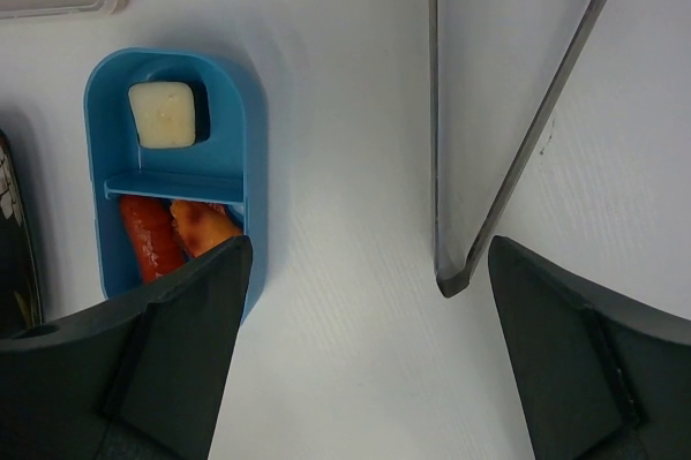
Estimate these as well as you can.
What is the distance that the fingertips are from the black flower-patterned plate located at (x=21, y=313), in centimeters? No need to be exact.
35

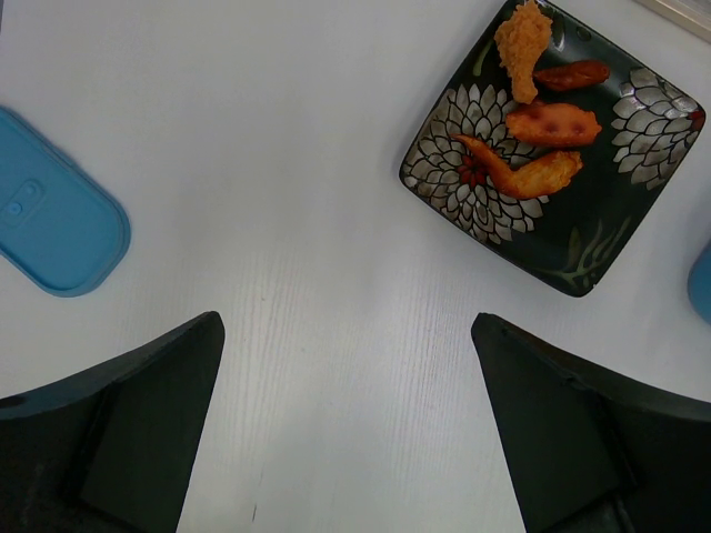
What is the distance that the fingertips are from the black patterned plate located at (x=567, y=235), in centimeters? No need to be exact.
29

